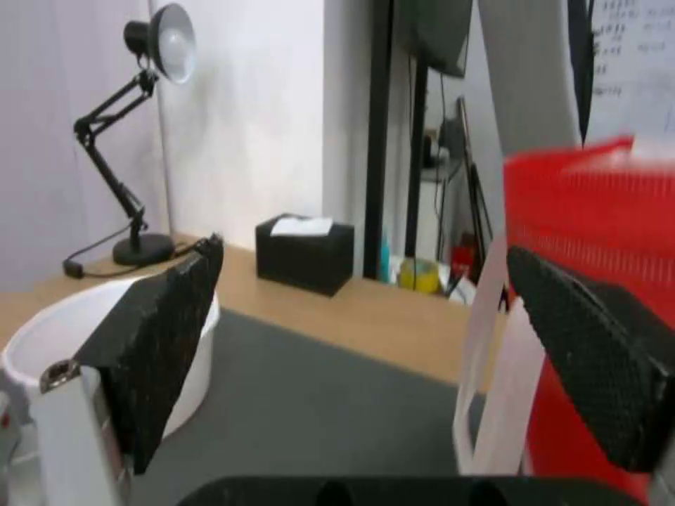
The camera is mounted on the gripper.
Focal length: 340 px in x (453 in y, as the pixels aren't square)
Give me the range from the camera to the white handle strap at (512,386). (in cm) 17.3
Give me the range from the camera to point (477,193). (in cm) 264.8
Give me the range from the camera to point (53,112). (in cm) 106.2
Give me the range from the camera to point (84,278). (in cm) 78.2
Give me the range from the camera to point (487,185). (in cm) 273.3
